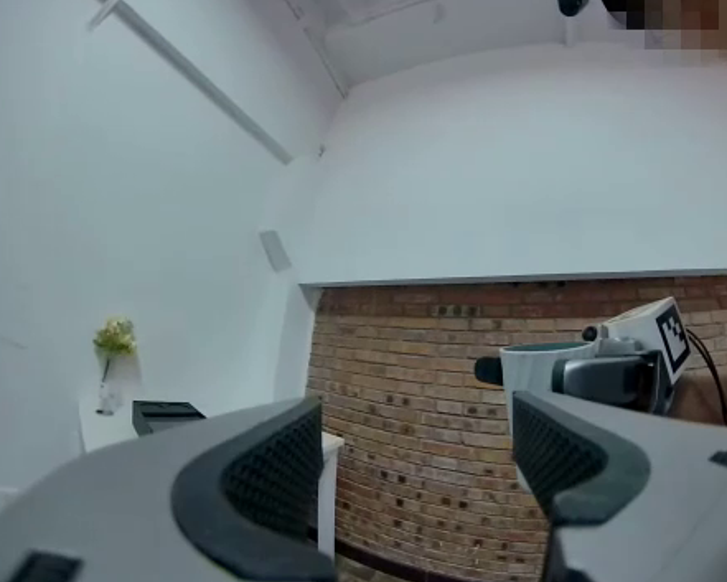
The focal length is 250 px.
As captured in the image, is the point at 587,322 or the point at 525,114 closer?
the point at 587,322

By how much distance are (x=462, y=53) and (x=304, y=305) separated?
2031 millimetres

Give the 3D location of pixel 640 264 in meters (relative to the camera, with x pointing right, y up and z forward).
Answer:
(0.961, 0.087, 0.537)

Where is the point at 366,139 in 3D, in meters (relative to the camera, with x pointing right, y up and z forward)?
(-0.012, 0.940, 1.412)

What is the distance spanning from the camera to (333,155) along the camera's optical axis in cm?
152.3

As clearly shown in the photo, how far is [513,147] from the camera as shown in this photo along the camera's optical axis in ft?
2.967

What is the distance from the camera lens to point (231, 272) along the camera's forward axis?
3.936 feet

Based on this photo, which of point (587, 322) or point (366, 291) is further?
point (366, 291)

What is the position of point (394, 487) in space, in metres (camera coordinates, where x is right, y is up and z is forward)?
(0.098, -0.874, 0.949)

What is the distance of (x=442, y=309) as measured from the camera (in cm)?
104.8

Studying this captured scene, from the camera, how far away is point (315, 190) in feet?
4.736

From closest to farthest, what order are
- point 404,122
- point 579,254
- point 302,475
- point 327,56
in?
1. point 302,475
2. point 579,254
3. point 404,122
4. point 327,56

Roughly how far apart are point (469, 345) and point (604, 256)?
637 millimetres

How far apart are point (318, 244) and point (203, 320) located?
0.666 metres

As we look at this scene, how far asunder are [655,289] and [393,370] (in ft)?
3.909

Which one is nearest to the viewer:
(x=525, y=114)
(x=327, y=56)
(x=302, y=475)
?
(x=302, y=475)

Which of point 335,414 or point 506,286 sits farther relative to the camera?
point 335,414

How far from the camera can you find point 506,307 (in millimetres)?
899

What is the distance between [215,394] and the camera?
1.092 meters

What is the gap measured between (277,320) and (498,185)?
1232 millimetres

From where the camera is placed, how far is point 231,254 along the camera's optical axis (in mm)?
1200

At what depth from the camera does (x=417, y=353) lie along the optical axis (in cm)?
105.9

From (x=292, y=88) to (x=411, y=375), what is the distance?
70.73 inches
